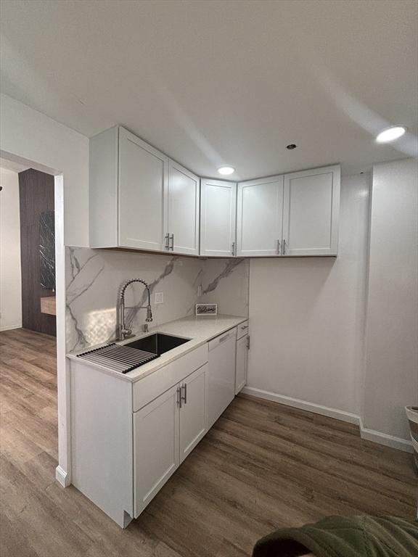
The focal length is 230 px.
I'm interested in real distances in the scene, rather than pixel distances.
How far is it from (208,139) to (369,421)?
2747 millimetres

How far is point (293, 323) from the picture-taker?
8.21 ft

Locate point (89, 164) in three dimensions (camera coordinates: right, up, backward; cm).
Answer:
(-84, 80, -159)

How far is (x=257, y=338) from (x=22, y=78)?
9.04 ft

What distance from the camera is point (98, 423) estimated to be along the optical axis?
1368 mm

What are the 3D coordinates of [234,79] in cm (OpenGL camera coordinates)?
(12, 96, -109)

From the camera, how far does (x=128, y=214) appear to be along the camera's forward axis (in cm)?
151

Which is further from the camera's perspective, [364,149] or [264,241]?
[264,241]

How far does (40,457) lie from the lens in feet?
5.78

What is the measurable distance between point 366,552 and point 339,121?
6.09 ft

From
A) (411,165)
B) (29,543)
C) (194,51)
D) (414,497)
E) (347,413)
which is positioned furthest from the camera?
(347,413)

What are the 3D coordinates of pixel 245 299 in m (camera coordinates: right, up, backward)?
(0.44, -0.25, -2.74)

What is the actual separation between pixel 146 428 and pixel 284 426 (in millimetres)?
1516

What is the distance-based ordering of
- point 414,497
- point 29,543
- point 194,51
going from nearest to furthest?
point 194,51
point 29,543
point 414,497

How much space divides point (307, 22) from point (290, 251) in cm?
157

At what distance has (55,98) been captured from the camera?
1.22 metres

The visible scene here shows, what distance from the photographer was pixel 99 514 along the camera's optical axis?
1.36 metres

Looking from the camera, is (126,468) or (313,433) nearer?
(126,468)

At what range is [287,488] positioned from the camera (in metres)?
1.56

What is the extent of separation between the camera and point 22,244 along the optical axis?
4652 millimetres

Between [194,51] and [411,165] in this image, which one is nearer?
[194,51]

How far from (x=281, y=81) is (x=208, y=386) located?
2.08 metres

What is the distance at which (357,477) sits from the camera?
166 cm
